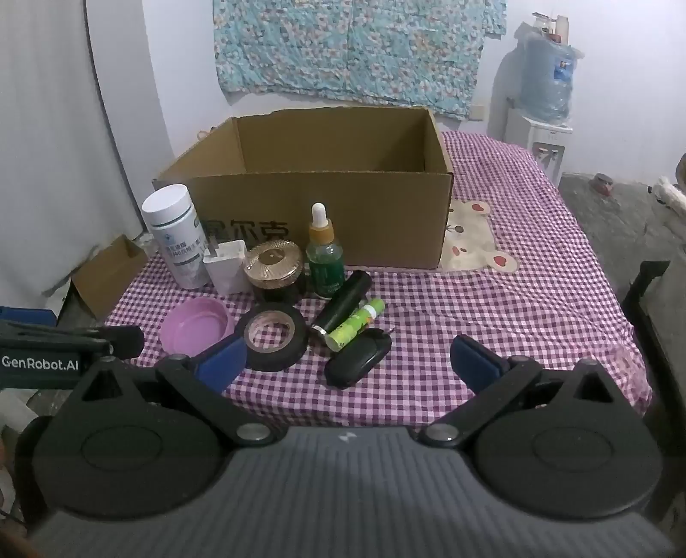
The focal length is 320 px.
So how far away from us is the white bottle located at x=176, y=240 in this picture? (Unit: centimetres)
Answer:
29.1 cm
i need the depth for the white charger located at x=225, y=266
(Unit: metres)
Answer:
0.307 m
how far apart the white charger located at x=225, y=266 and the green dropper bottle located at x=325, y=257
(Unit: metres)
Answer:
0.107 m
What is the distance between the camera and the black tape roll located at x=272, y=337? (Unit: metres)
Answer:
0.291 m
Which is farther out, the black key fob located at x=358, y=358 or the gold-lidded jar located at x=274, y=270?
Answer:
the gold-lidded jar
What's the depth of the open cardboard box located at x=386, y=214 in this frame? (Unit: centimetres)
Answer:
30.0 cm
